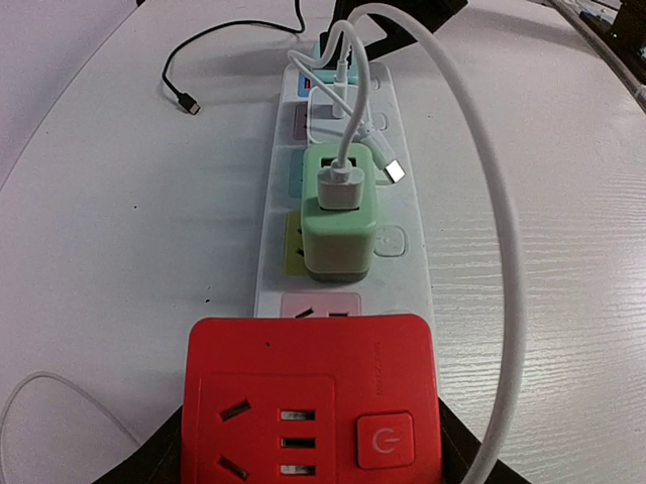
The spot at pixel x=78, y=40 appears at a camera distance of 348 mm.
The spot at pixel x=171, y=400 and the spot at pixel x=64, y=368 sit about 77 mm from each other.
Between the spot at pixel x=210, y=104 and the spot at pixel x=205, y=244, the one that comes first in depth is the spot at pixel x=205, y=244.
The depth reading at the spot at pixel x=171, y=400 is 151 mm.
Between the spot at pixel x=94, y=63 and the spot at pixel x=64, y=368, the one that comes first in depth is the spot at pixel x=64, y=368.
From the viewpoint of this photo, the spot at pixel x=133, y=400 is 150 mm away.
